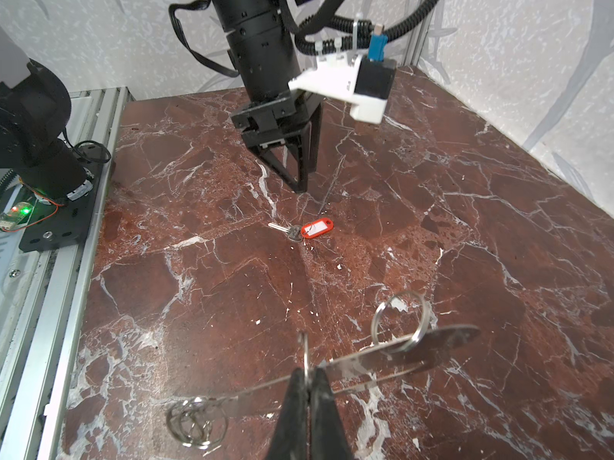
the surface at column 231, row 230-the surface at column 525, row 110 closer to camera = The surface at column 231, row 230.
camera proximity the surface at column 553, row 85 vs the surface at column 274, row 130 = The surface at column 274, row 130.
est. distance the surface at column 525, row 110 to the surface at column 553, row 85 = 5.1 cm.
